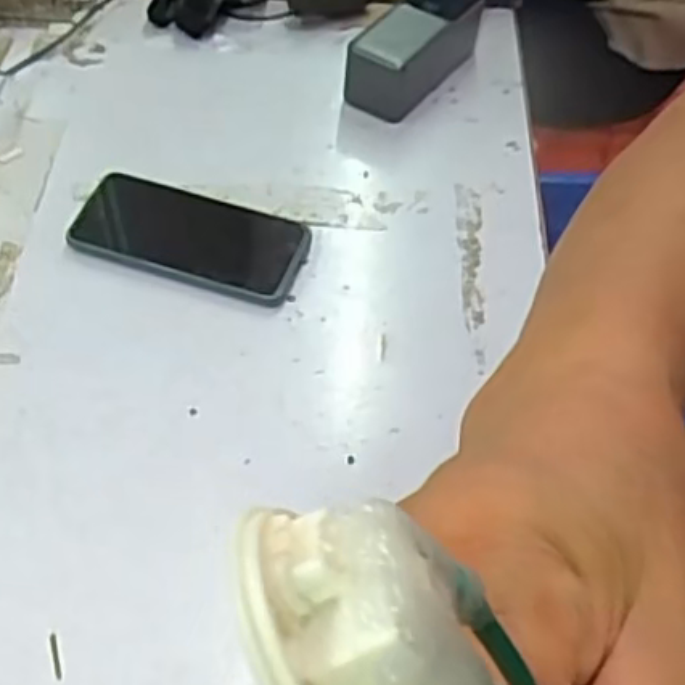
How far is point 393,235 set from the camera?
664 millimetres

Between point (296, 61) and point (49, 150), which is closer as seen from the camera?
point (49, 150)

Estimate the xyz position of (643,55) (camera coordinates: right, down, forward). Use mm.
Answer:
(358, -338, 1168)

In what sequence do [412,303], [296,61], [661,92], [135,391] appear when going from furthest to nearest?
[661,92]
[296,61]
[412,303]
[135,391]

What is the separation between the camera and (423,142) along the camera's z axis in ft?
2.404

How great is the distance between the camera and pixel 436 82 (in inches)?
30.37

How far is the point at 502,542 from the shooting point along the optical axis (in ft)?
0.479

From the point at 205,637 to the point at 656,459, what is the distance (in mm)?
343

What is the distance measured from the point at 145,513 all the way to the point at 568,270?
1.042 feet

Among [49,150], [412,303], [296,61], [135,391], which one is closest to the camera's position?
[135,391]

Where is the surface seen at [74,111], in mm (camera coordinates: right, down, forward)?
(-213, -181, 723)

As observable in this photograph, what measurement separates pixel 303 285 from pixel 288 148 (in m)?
0.140

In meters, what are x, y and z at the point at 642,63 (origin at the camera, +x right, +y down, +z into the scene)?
(0.360, -0.332, 1.180)

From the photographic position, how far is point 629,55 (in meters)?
1.169

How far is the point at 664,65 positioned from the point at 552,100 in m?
0.136

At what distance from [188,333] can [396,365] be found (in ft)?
0.449

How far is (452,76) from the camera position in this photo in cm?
77.7

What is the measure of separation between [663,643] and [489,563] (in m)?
0.038

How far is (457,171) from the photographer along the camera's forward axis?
71.4cm

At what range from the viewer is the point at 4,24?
0.789m

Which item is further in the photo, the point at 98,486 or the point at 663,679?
the point at 98,486

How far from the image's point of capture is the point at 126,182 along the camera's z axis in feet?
2.123

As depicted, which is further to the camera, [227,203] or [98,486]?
[227,203]
